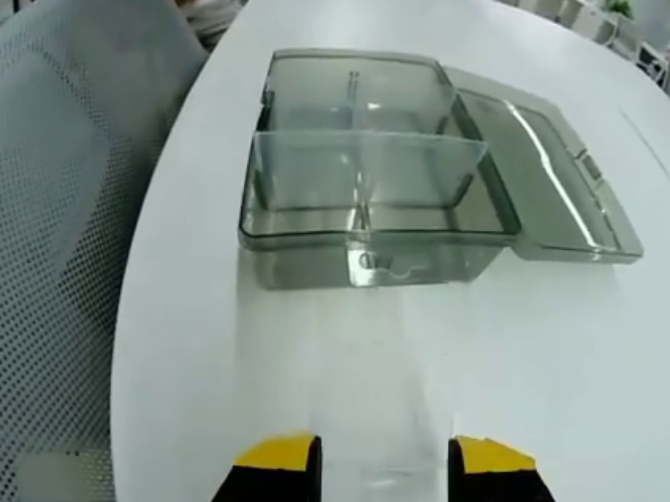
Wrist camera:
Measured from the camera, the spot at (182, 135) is 0.22 m away.
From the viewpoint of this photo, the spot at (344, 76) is 0.22 m away.
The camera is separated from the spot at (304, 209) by 0.18 m.
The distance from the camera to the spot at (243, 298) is 0.16 m.
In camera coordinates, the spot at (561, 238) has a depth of 0.15 m.
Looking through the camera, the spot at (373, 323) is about 0.15 m away.
